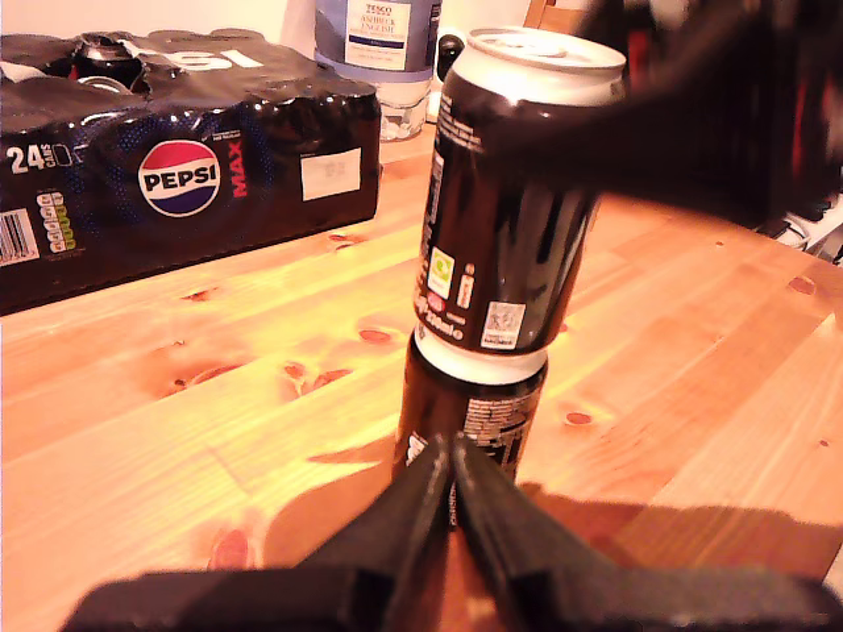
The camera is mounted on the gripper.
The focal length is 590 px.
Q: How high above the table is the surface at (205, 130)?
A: 10.3cm.
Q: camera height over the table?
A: 26.1cm.
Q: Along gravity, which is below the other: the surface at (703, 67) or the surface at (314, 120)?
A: The surface at (314, 120).
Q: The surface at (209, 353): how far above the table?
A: 0.0cm.
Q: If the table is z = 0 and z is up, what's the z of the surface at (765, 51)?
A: 24.1cm.
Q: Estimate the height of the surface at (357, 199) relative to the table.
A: 2.5cm.
